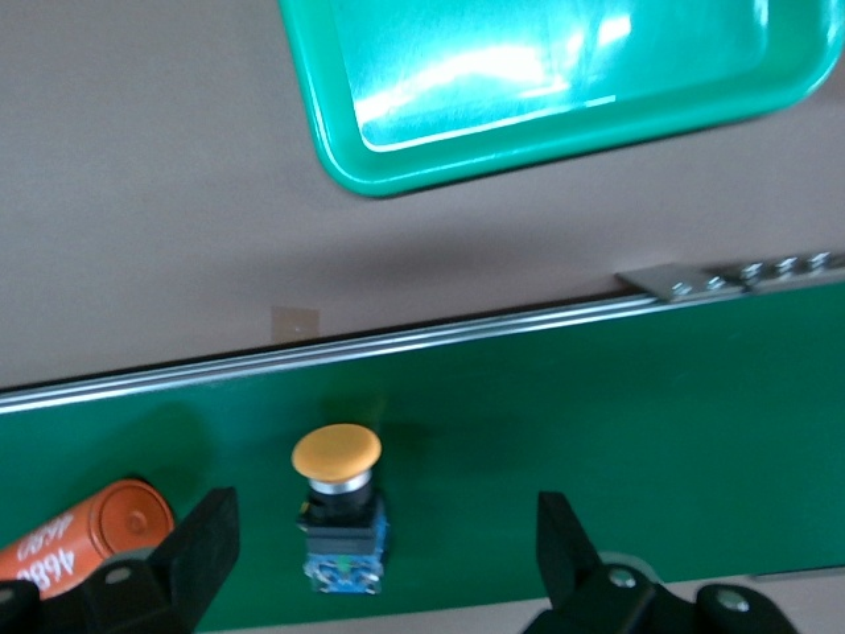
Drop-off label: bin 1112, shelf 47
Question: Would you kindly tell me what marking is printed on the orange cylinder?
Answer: White lettering, including the digits 4680

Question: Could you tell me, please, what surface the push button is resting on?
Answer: A green conveyor-like belt

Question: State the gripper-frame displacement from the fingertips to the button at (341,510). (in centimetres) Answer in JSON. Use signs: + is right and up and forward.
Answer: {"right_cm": -2.6, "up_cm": -3.1, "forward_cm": 5.8}

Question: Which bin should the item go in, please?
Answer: Bin 1112

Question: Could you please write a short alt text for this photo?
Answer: A robot gripper's view of a push button and a printed cylinder on a conveyor belt, with a tray nearby.

